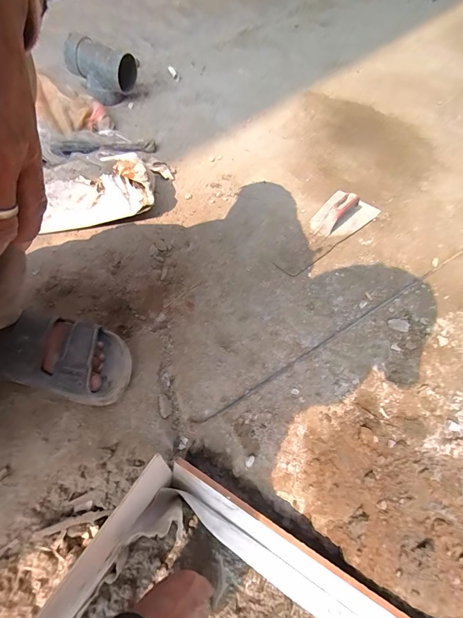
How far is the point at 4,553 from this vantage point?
1.249 feet

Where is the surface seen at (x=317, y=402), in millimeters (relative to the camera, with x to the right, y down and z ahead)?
(129, 140, 478)

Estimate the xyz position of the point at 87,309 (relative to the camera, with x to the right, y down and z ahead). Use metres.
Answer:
(-0.245, 0.000, 0.549)

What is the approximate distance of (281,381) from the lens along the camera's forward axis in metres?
0.49

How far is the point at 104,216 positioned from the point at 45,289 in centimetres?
19.4

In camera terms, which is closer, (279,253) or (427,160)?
(279,253)

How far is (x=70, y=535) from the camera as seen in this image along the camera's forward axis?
42.3cm

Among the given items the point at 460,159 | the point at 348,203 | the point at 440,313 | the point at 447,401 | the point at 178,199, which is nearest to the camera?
the point at 447,401

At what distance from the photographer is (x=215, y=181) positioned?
0.77 meters

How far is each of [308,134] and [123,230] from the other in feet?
1.99

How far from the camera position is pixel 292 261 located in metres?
0.62

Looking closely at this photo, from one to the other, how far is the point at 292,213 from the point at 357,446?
484mm

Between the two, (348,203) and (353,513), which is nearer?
(353,513)

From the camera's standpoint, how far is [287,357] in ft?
1.68

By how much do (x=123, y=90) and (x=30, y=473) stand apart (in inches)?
37.20

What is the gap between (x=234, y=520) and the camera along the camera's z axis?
44.3 cm

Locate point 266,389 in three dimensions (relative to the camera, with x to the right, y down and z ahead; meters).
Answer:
(0.053, 0.121, 0.483)

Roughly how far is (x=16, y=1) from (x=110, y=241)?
52.7 centimetres

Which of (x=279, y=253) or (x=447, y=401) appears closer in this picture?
(x=447, y=401)

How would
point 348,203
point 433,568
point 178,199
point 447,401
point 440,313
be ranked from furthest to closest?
point 178,199
point 348,203
point 440,313
point 447,401
point 433,568

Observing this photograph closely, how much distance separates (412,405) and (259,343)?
246 millimetres

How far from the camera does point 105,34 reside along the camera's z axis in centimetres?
113.6

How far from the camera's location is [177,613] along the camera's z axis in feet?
1.07
